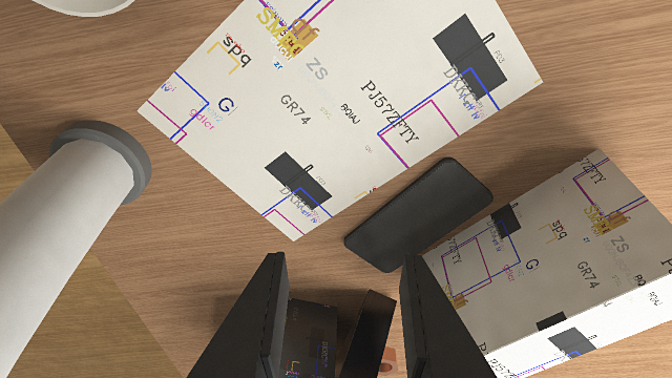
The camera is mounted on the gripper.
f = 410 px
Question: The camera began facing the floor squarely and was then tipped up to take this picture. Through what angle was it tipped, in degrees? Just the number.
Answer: 36

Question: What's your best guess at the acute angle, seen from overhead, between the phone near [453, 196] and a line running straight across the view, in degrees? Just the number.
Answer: 48

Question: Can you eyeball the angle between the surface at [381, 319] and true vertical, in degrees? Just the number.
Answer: 0

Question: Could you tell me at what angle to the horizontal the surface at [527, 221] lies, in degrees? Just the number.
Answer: 90

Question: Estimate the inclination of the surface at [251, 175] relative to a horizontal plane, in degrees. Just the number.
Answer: 0

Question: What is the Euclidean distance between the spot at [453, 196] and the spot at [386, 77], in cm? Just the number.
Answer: 14

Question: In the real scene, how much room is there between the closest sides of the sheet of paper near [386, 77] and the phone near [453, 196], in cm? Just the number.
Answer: 1

